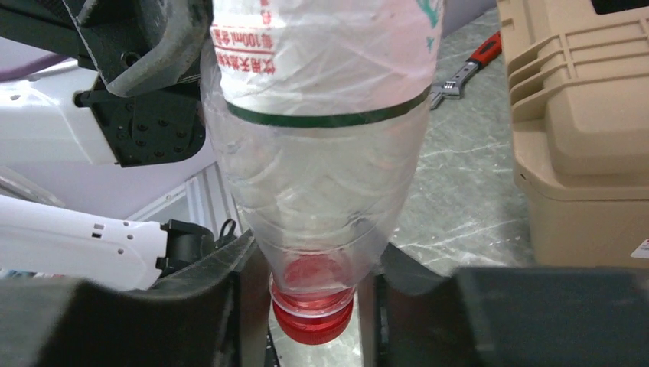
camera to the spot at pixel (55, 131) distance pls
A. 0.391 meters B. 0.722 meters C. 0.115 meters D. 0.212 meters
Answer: D.
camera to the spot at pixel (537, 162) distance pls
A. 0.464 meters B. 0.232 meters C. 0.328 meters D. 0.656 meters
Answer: B.
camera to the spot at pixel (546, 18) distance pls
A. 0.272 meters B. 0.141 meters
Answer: A.
